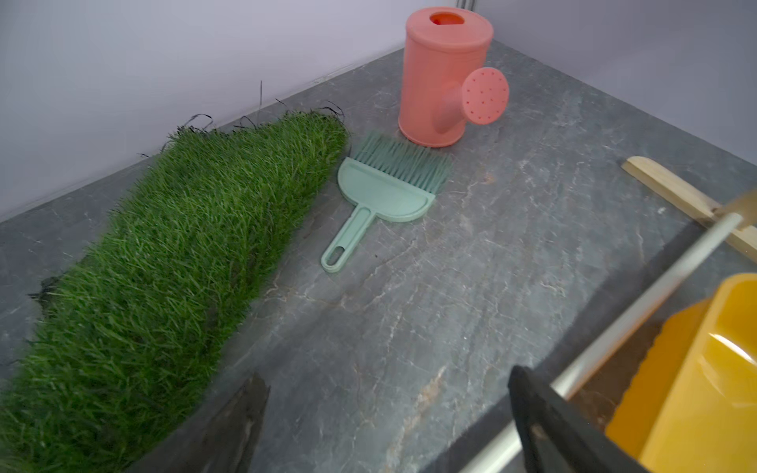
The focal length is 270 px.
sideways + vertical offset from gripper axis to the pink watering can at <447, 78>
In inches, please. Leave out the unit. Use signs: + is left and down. -2.7, -3.9
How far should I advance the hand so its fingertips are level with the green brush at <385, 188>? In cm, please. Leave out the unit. 23.7
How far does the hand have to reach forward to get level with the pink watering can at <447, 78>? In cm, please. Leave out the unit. 25.9
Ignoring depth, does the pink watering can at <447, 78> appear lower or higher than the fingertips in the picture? higher
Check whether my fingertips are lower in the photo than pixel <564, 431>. no
